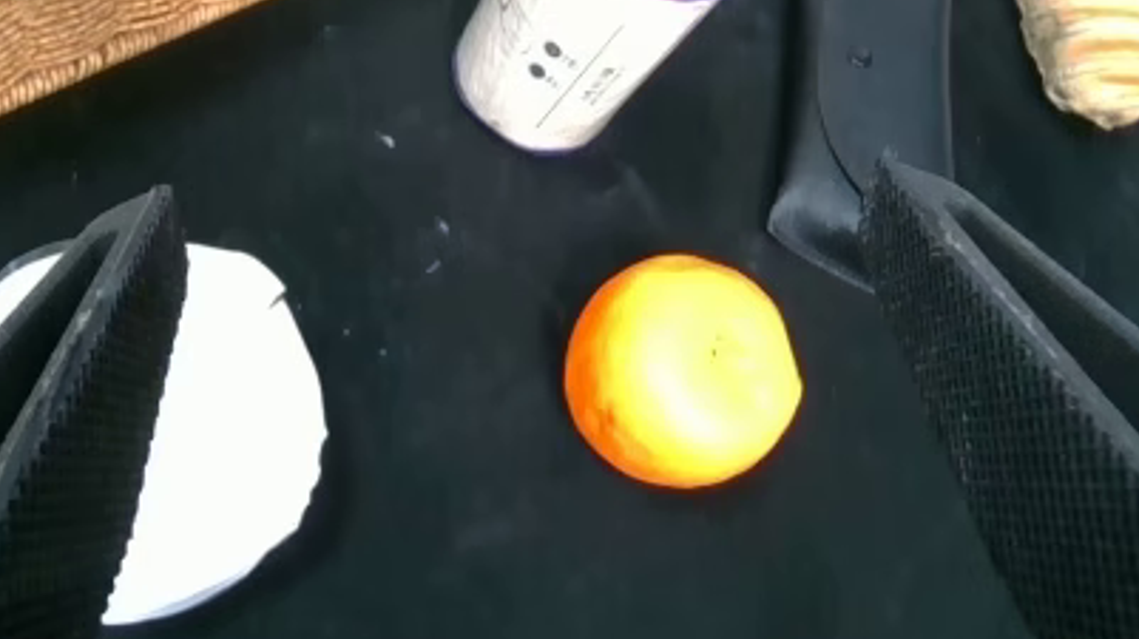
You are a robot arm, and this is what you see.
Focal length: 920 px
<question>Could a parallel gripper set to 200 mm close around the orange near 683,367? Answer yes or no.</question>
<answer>Yes</answer>
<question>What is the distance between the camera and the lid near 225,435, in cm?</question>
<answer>24.8 cm</answer>
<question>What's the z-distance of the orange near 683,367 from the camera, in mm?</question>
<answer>279 mm</answer>
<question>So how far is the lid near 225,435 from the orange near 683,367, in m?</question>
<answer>0.136 m</answer>
